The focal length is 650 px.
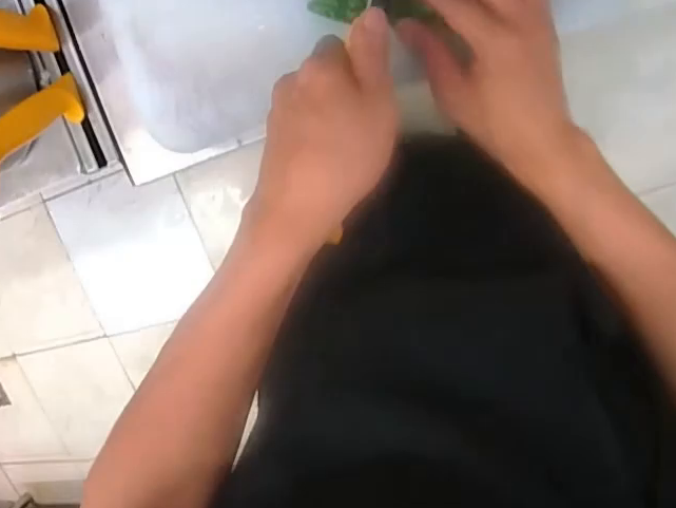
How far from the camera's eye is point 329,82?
1.098ft

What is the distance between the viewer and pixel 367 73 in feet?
1.113

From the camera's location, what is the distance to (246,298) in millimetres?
334

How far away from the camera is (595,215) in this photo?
0.358m

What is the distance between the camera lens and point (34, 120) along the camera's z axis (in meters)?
0.464

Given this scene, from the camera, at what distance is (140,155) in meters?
0.527

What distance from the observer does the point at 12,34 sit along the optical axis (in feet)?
1.426

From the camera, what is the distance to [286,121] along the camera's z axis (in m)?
0.342

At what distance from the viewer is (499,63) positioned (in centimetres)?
35.7
